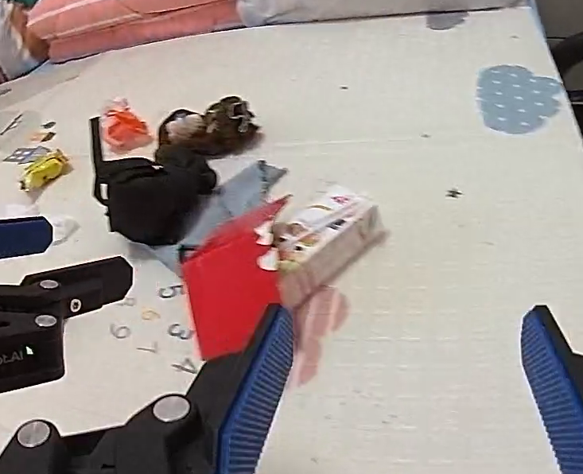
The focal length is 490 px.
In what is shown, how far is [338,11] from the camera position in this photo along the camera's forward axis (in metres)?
0.788

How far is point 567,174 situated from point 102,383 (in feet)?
1.529

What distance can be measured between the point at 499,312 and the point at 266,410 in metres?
0.285

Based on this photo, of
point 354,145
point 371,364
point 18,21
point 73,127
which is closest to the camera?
point 371,364

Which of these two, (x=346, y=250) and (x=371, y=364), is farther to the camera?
(x=346, y=250)

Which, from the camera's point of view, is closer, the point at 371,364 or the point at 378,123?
the point at 371,364

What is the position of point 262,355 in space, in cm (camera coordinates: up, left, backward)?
(-2.6, 0.7, -10.4)

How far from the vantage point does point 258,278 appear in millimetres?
372

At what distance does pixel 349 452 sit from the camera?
299 mm

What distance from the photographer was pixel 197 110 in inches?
26.90

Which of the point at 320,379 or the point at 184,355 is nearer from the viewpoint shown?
the point at 320,379

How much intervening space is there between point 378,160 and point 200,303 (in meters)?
0.240

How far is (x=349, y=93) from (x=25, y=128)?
623 mm

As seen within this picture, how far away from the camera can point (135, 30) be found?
961 millimetres

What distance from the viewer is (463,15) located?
0.721 m

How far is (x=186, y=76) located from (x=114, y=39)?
0.355m

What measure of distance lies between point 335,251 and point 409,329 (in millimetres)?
90

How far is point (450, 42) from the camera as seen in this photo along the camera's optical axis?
65.7cm

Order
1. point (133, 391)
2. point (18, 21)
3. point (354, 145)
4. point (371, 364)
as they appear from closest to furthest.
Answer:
point (371, 364) → point (133, 391) → point (354, 145) → point (18, 21)

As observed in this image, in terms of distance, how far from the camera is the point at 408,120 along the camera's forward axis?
0.540 meters

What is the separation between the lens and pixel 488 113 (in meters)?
0.511

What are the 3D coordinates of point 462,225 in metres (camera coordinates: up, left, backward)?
(0.009, -0.149, -0.410)

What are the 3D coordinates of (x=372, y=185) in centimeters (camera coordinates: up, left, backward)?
(5.1, -8.0, -47.8)
